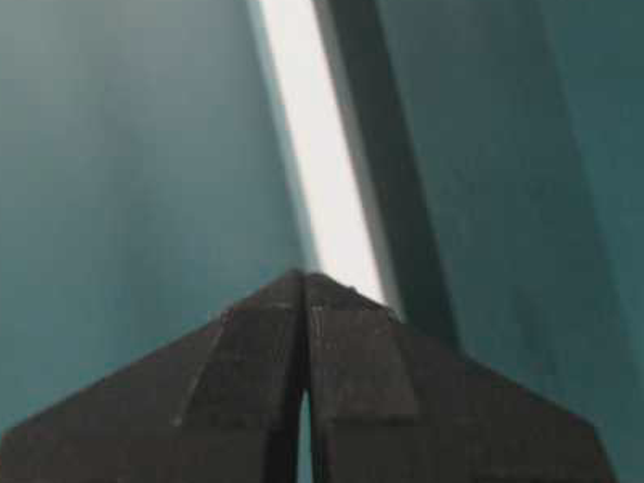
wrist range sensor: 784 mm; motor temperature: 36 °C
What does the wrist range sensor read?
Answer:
784 mm
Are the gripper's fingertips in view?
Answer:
yes, at the bottom
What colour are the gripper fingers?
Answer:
black or dark grey
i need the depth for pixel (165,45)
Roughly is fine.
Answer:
36 centimeters
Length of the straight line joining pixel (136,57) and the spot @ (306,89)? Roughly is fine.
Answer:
7 centimeters
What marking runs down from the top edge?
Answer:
a pale straight stripe
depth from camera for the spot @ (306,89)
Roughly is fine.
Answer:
33 centimeters
